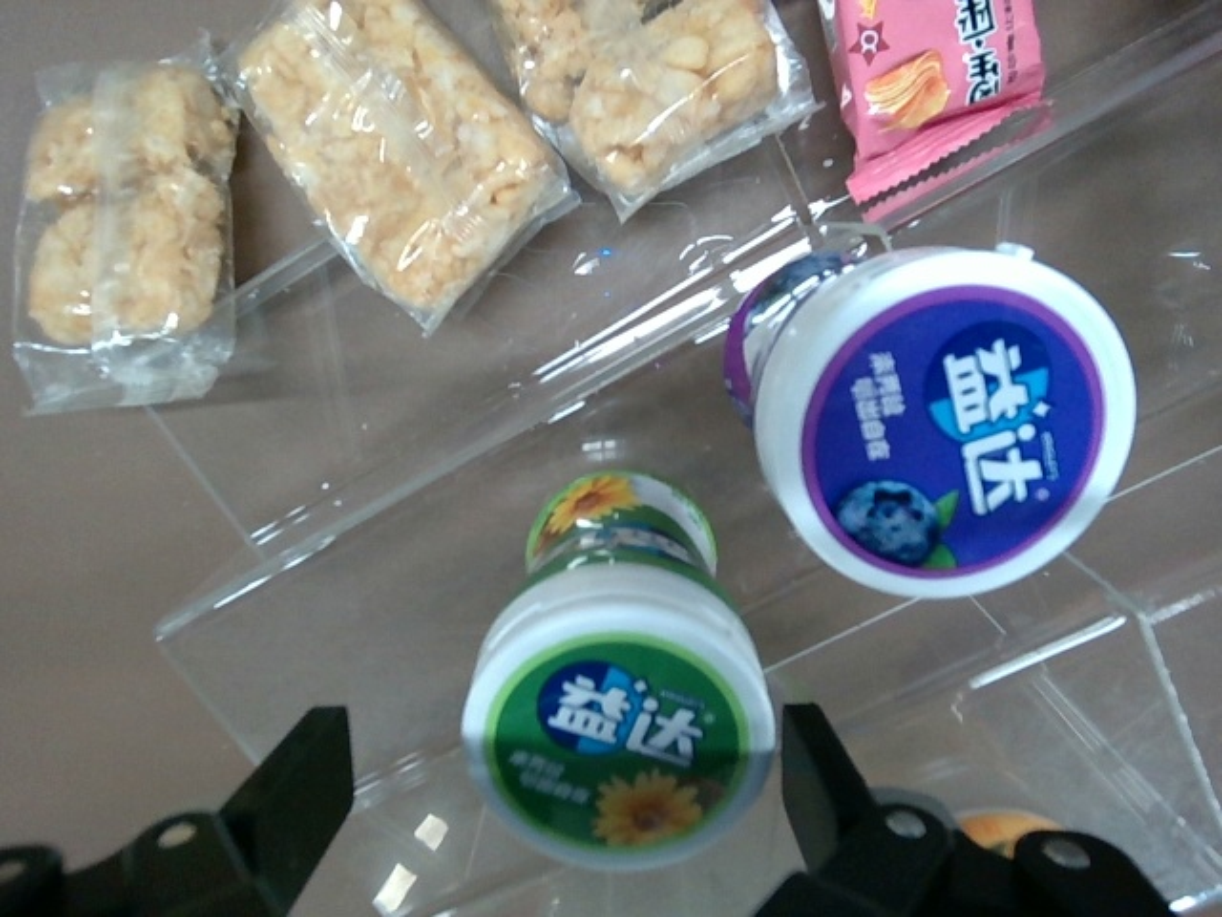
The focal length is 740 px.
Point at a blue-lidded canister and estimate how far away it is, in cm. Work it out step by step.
Location: (936, 423)
Edge pixels: (755, 439), (1136, 405)
Size in the image = sqrt((1136 - 755)^2 + (439 - 405)^2) = 383 px
Actual size: about 5.6 cm
Distance from the camera = focal length * actual size / size in the image = 740 * 5.6 / 383 = 10.8 cm
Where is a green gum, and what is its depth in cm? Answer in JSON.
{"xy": [619, 711], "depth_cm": 12.4}
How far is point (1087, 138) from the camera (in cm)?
25.1
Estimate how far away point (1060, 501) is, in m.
0.112
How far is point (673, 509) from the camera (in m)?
0.184
